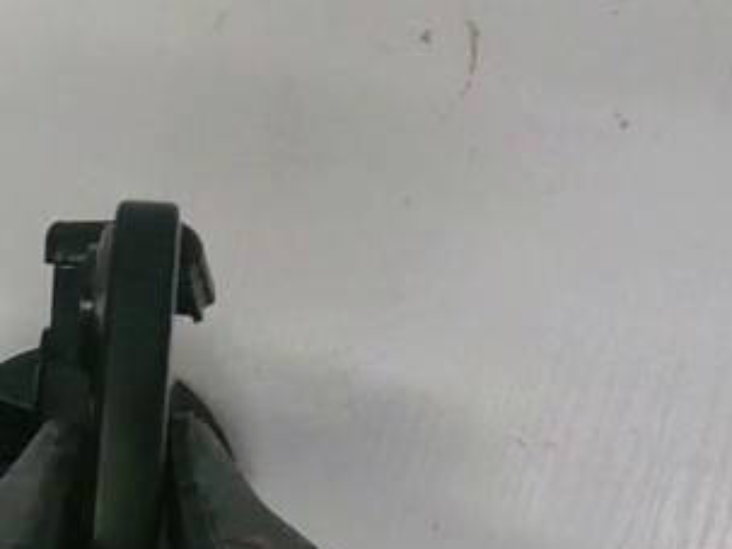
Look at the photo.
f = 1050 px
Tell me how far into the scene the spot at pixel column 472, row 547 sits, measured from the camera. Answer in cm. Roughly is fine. about 34 cm
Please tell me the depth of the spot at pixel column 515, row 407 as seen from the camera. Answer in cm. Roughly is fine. about 35 cm
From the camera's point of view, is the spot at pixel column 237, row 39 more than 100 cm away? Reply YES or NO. NO
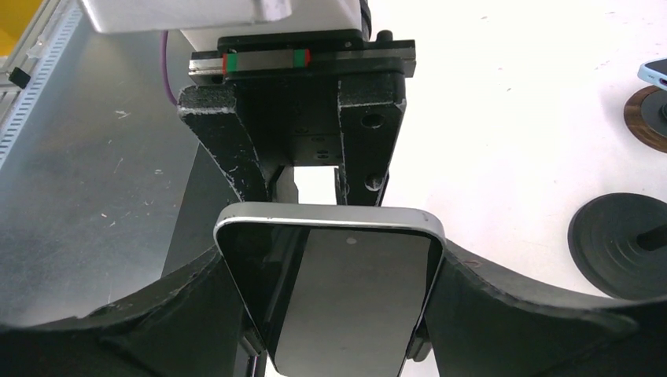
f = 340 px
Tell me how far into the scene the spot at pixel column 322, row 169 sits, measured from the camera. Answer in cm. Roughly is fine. about 43 cm
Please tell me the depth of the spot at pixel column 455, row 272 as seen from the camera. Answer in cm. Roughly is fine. about 10 cm
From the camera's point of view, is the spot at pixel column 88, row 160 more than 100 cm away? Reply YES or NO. NO
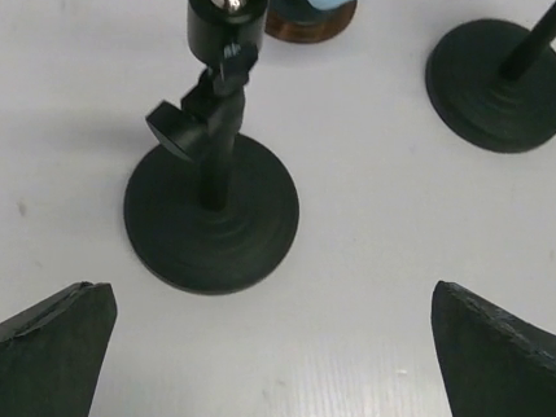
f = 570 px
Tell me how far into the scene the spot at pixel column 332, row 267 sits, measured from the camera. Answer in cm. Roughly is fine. about 37 cm
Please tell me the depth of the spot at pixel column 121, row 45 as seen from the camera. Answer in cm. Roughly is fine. about 41 cm
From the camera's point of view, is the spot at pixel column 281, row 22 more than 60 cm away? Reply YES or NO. NO
